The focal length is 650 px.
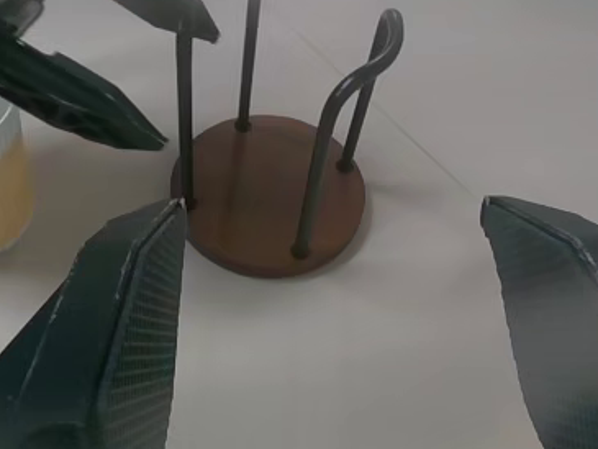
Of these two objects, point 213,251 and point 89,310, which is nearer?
point 89,310

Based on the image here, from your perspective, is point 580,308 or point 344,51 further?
point 344,51

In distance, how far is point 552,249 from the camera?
0.082 m

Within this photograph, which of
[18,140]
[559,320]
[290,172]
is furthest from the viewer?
[290,172]

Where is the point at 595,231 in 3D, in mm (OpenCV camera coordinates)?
(37, 1, 82)

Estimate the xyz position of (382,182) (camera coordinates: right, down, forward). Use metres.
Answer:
(0.046, -0.024, 0.362)

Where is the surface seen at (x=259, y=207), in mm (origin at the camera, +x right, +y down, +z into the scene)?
(-21, -9, 337)

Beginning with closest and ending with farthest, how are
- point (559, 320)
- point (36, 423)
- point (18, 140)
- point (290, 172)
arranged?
point (36, 423) < point (559, 320) < point (18, 140) < point (290, 172)

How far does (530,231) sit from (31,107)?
0.203 m

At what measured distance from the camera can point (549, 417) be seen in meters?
0.084

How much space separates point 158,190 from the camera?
340 millimetres

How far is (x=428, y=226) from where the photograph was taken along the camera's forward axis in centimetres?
35.0

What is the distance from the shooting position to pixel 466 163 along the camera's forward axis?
0.379m

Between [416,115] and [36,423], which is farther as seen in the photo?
[416,115]

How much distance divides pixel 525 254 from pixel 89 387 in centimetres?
6.0

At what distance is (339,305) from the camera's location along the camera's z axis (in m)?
0.317

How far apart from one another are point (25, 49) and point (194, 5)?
3.18 inches

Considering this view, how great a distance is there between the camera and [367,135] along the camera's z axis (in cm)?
38.1

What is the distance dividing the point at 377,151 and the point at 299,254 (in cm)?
9.0

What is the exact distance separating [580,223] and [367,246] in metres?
0.253

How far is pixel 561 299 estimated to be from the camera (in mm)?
80

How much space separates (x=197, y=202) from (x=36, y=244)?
0.267 ft

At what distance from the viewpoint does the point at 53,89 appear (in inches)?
9.10
